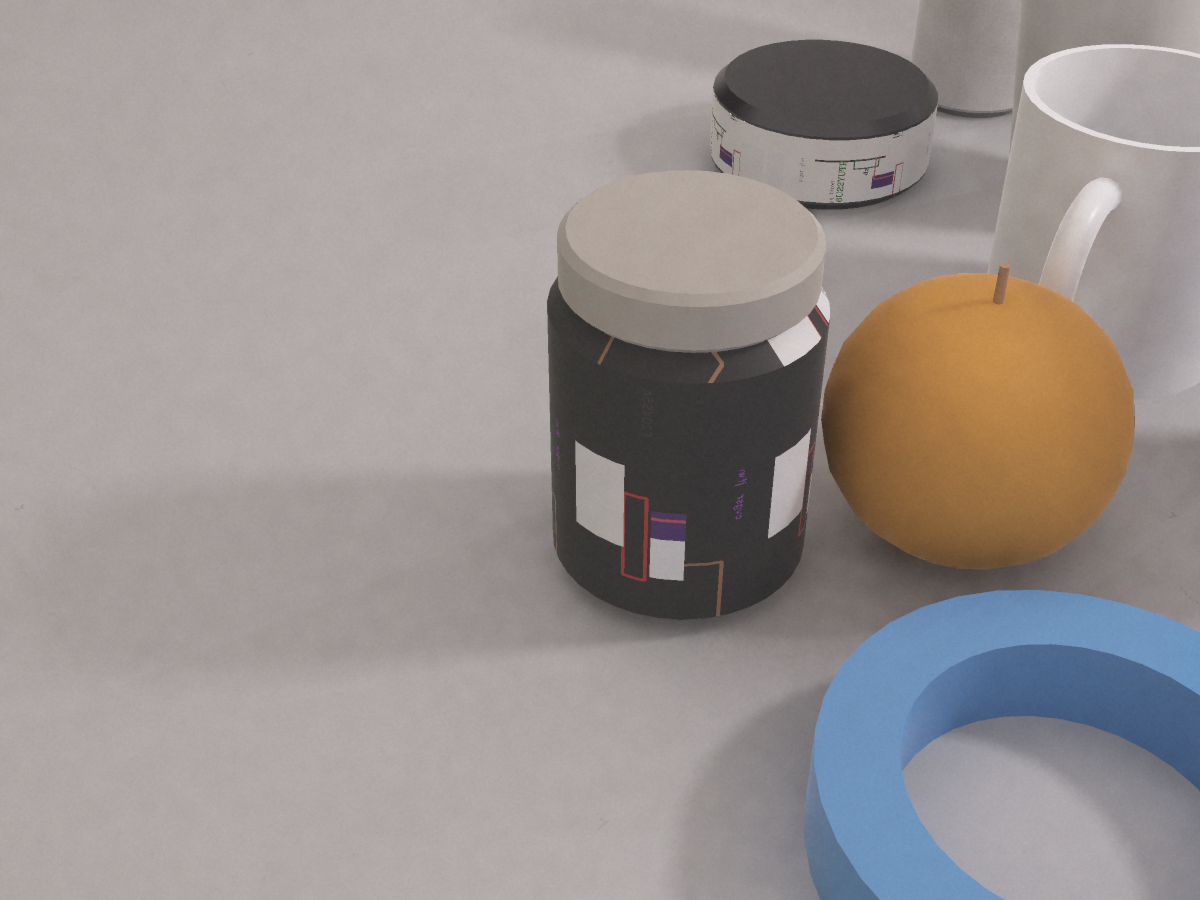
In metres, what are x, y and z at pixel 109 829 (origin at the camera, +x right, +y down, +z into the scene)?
(-0.107, 0.083, 0.317)

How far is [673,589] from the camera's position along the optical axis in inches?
13.96

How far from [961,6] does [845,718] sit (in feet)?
1.196

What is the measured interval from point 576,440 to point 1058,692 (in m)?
0.127

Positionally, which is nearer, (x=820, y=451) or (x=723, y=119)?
(x=820, y=451)

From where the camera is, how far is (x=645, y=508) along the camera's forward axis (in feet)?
1.118

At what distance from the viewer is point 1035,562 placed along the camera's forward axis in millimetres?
386

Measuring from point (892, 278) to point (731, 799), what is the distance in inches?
9.30

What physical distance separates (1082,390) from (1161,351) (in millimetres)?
109

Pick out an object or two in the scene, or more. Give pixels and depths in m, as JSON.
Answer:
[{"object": "jar", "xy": [685, 390], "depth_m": 0.318}, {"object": "mug", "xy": [1116, 190], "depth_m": 0.402}]

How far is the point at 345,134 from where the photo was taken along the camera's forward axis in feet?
1.941

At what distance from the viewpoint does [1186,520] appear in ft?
1.313

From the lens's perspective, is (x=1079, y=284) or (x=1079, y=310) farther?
(x=1079, y=284)

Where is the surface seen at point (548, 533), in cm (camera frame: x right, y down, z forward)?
(-1.4, 2.3, 39.6)

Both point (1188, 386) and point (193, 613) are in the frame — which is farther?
point (1188, 386)

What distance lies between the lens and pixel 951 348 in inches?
13.58

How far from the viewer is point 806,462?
0.353 metres

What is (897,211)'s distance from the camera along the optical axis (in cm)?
54.0
